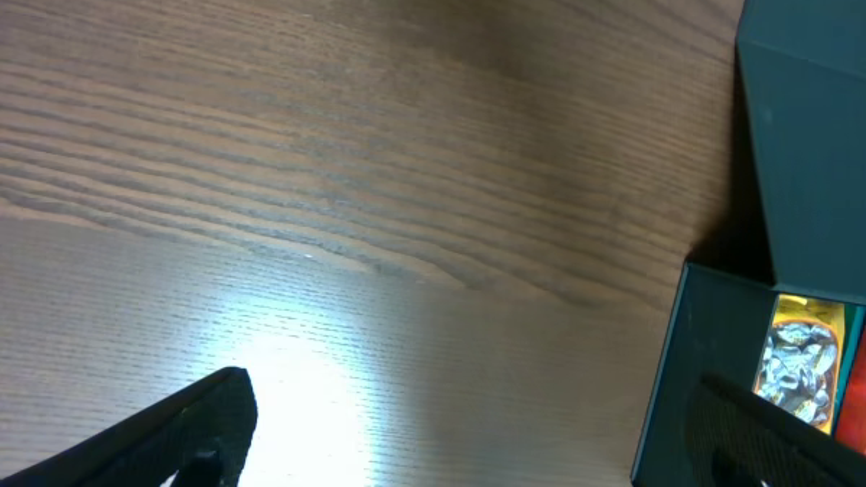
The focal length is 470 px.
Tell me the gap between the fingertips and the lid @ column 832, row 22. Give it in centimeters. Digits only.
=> 42.1
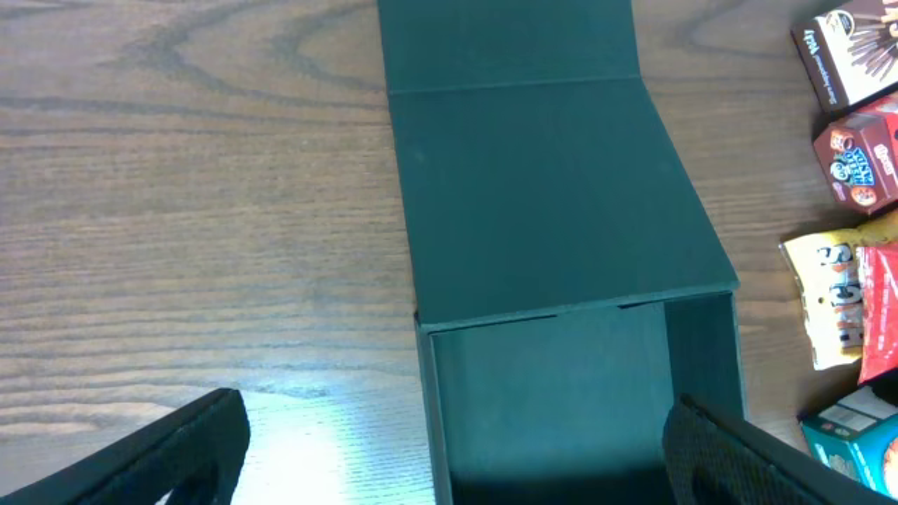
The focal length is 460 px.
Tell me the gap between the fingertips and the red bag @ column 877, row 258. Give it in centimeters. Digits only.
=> 37.9
